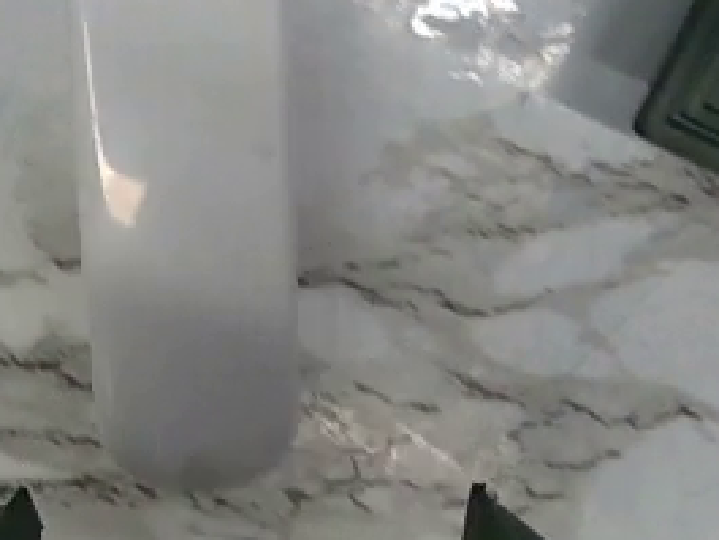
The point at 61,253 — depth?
The camera is 7.2 inches from the point at 61,253.
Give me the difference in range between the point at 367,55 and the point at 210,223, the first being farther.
Roughly 1.7 inches farther from the camera.
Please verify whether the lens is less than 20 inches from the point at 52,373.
Yes.
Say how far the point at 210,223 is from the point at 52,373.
Just about 2.6 inches.
